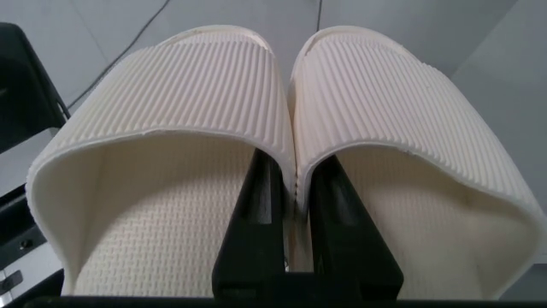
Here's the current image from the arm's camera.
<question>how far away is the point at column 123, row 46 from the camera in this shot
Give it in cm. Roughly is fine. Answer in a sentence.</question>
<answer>Measured from the camera, the point at column 123, row 46 is 81 cm away.</answer>
